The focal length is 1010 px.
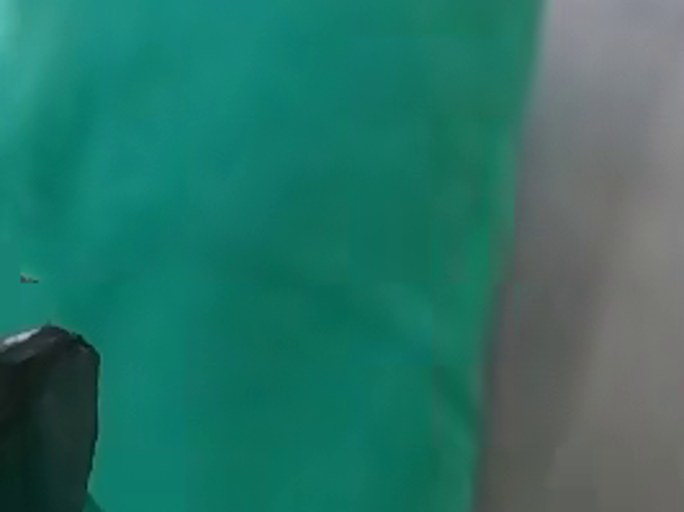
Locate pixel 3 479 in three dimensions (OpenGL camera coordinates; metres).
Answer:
(-0.024, -0.016, -0.073)

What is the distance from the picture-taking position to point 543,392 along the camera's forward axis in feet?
0.480

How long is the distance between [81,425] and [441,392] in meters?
0.067

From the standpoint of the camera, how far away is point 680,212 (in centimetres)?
15.5

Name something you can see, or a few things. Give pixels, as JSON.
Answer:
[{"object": "shorts", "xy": [245, 271]}]

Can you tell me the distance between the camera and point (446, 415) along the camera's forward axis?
14.8 cm

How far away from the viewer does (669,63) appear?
0.173m

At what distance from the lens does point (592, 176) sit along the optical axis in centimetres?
16.5

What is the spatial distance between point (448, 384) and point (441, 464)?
0.49 inches

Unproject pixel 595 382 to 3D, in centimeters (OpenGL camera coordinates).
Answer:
(3.6, -1.8, -14.4)

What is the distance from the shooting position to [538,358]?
5.89 inches

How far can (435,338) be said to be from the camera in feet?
0.503

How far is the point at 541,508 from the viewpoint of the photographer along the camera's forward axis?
0.136 meters
